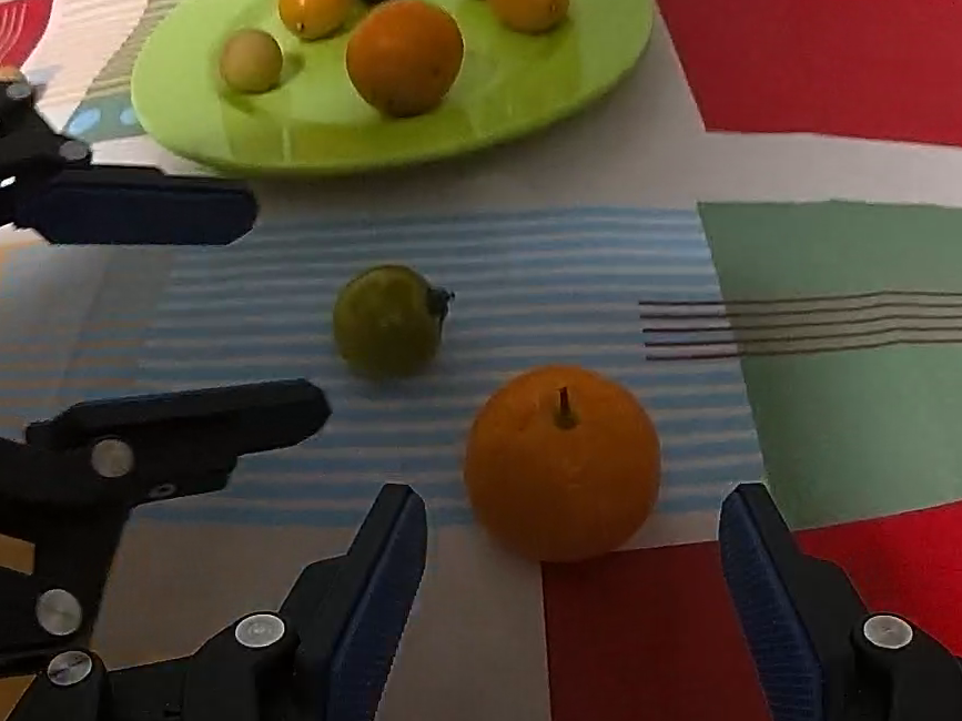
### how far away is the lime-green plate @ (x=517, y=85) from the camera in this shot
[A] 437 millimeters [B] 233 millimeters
[B]

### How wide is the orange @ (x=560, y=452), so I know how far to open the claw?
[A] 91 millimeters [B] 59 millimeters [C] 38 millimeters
[C]

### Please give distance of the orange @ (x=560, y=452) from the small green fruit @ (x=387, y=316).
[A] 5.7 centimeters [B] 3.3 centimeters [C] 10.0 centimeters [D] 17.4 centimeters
[A]

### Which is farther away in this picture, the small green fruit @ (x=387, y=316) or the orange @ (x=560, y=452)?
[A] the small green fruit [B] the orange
[A]

